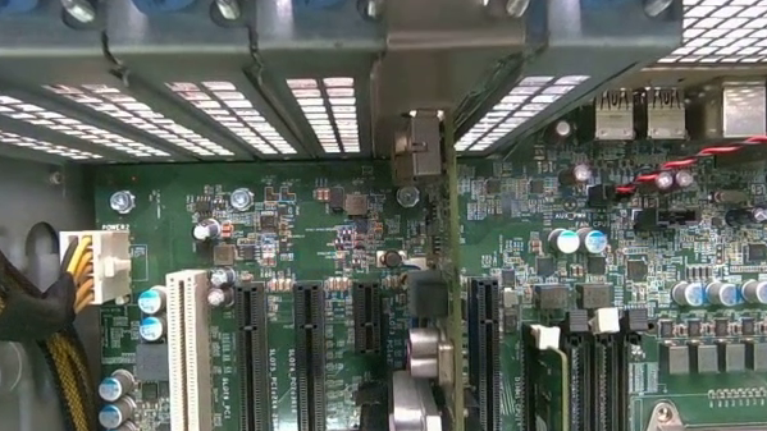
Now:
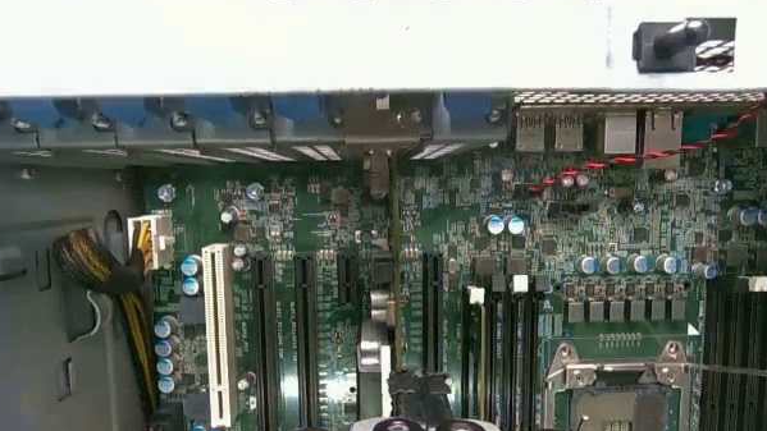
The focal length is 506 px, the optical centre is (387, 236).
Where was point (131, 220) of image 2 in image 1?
[64, 235]
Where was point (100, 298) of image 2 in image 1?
[4, 347]
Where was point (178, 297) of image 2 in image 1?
[135, 344]
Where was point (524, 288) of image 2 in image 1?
[613, 326]
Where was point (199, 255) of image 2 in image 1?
[163, 284]
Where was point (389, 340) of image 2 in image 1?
[438, 406]
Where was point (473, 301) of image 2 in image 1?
[543, 345]
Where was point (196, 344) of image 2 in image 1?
[159, 409]
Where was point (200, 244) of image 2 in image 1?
[166, 271]
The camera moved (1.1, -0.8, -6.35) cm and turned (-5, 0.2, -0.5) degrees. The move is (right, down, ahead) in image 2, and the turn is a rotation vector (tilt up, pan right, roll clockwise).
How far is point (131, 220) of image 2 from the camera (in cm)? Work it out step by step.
Same point in image 1: (64, 235)
Lens distortion: small
With the camera's turn undone = (64, 235) rotated by (5, -0.2, 0.5) degrees = (60, 188)
Parallax in x = 60 - 131 = -71 px
Pixels from centre = 60 - 387 = -327 px
Depth = (focal length × move right - pixels from centre × move ahead) / parallax = (506 × 1.1 - (-327) × (-6.35)) / (-71) = (556.6 - 2076.45) / (-71) = -1519.85 / (-71) = 21.4 cm
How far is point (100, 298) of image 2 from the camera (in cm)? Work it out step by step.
Same point in image 1: (4, 347)
Lens distortion: small
With the camera's turn undone = (4, 347) rotated by (5, -0.2, 0.5) degrees = (6, 298)
Parallax in x = 6 - 100 = -94 px
Pixels from centre = 6 - 387 = -381 px
Depth = (focal length × move right - pixels from centre × move ahead) / parallax = (506 × 1.1 - (-381) × (-6.35)) / (-94) = (556.6 - 2419.35) / (-94) = -1862.75 / (-94) = 19.8 cm
